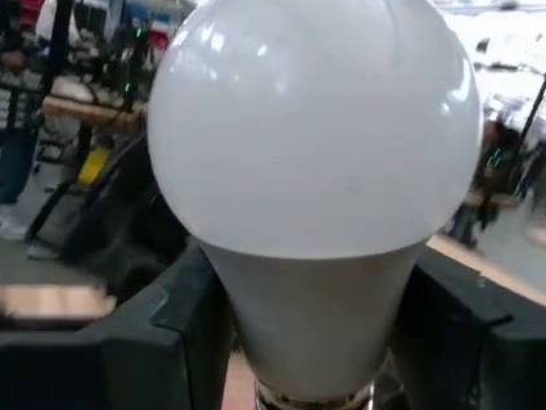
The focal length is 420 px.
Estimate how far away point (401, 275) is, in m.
0.070
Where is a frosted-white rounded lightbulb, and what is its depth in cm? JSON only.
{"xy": [315, 113], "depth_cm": 5.7}
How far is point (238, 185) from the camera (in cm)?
6.1
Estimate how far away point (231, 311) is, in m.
0.083
